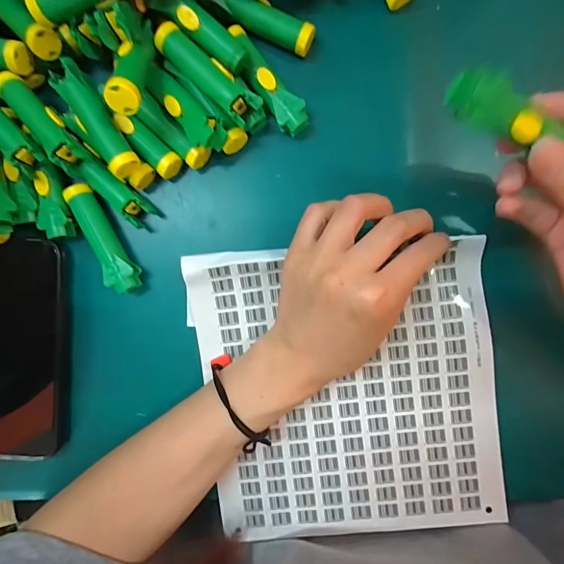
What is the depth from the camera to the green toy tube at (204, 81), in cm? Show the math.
Opposite edges: (155, 32), (262, 124)
True size across the view ≈ 9.2 cm
Apparent size = √((262 - 155)² + (124 - 32)²) = 141 px
Focal length ≈ 390 px
Depth = focal length · true size / apparent size = 390 · 9.2 / 141 = 25.4 cm
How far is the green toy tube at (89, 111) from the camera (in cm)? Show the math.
Opposite edges: (61, 58), (139, 170)
True size across the view ≈ 9.1 cm
Apparent size = √((139 - 61)² + (170 - 58)²) = 136 px
Depth = focal length · true size / apparent size = 390 · 9.1 / 136 = 26.1 cm
